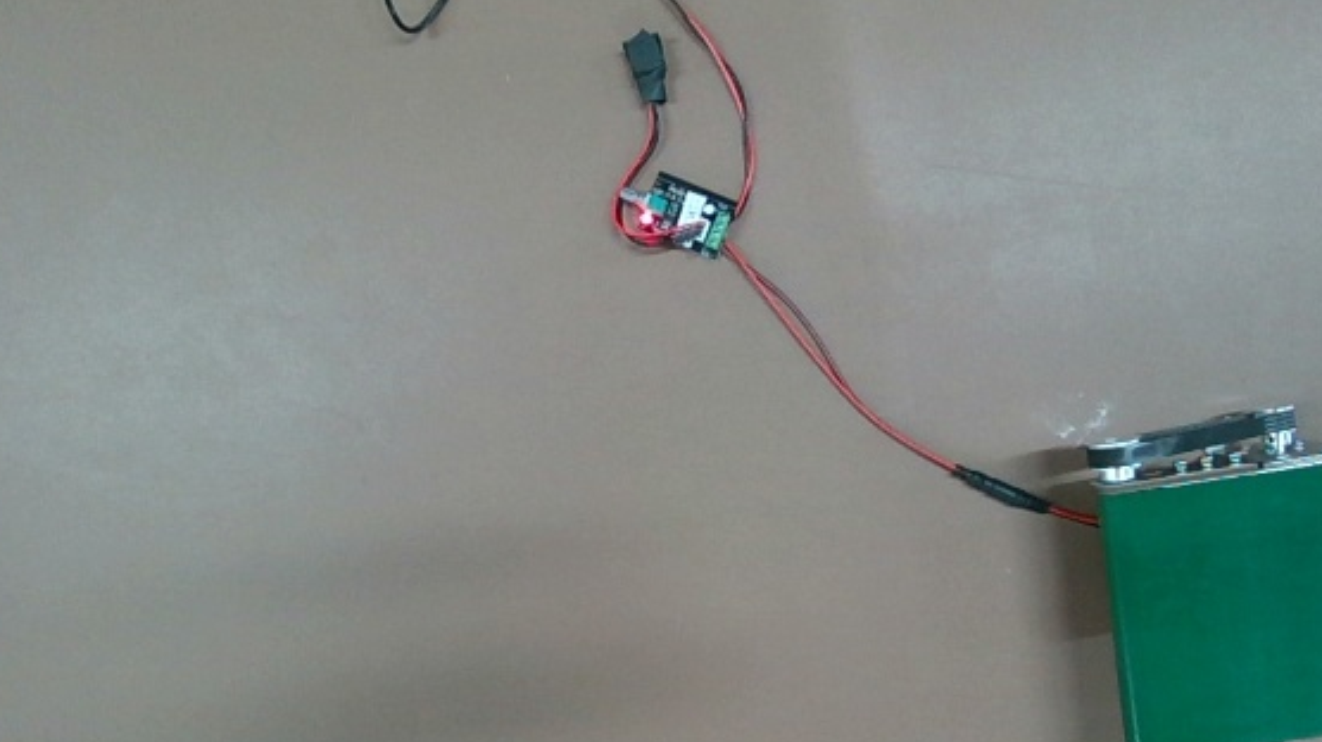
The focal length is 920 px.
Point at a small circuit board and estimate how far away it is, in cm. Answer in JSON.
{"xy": [681, 203], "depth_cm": 52.5}
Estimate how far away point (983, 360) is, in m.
0.542
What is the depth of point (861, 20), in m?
0.521
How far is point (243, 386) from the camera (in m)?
0.555
